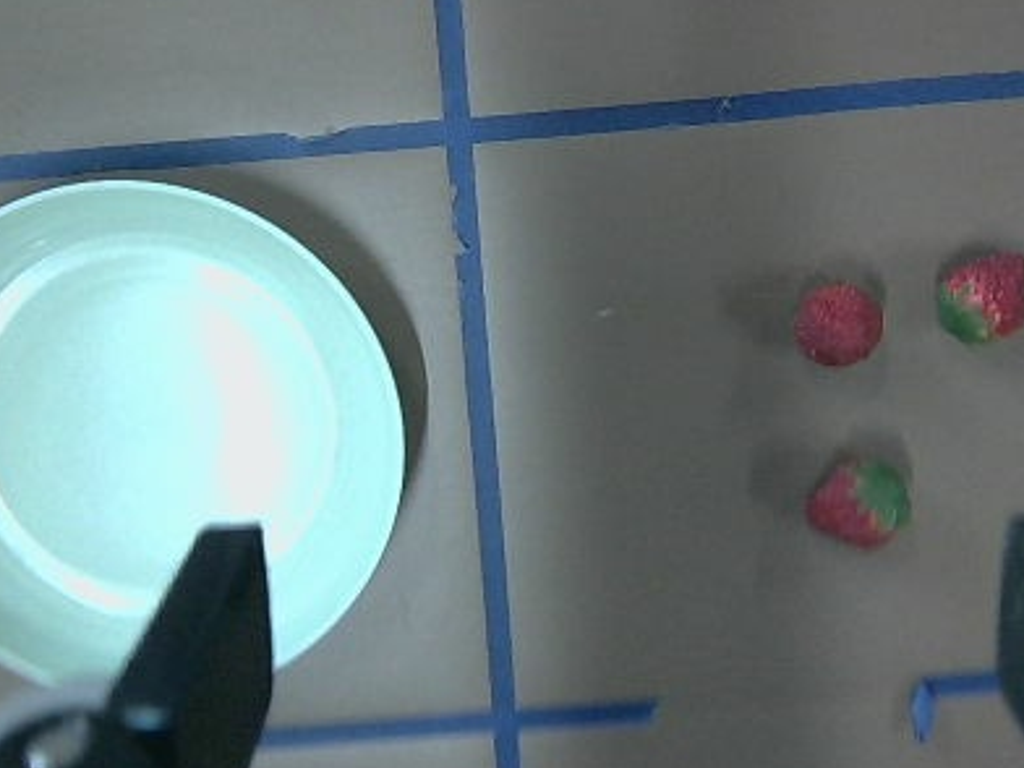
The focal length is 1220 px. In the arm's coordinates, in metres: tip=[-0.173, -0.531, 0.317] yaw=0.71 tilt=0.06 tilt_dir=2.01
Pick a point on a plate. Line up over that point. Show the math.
Plate: pixel (124, 364)
Where the gripper would land: (580, 237)
Offset right in the image ≈ -0.174 m
Offset up in the image ≈ -0.044 m
Image right, in the arm's axes = (cos(yaw), sin(yaw)) = (cos(0.71), sin(0.71)) = (0.758, 0.652)
Image up, in the arm's axes = (-sin(yaw), cos(yaw)) = (-0.652, 0.758)
Move = offset right × image right + offset up × image up = -0.174 × (0.758, 0.652) + (-0.044) × (-0.652, 0.758) = (-0.103, -0.147) m
New position = tip + move = (-0.173, -0.531) + (-0.103, -0.147) = (-0.276, -0.678) m
Distance to move = √((-0.103)² + (-0.147)²) = 0.179 m
Lined up already (within 0.02 m)? 0.179 ≥ 0.02, so no
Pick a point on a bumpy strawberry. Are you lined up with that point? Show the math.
Bumpy strawberry: pixel (983, 291)
Where the gripper would land: (580, 237)
Offset right in the image ≈ 0.145 m
Offset up in the image ≈ -0.019 m
Image right, in the arm's axes = (cos(yaw), sin(yaw)) = (cos(0.71), sin(0.71)) = (0.758, 0.652)
Image up, in the arm's axes = (-sin(yaw), cos(yaw)) = (-0.652, 0.758)
Move = offset right × image right + offset up × image up = 0.145 × (0.758, 0.652) + (-0.019) × (-0.652, 0.758) = (0.122, 0.080) m
New position = tip + move = (-0.173, -0.531) + (0.122, 0.080) = (-0.051, -0.451) m
Distance to move = √(0.122² + 0.080²) = 0.146 m
Lined up (within 0.02 m)? 0.146 ≥ 0.02, so no
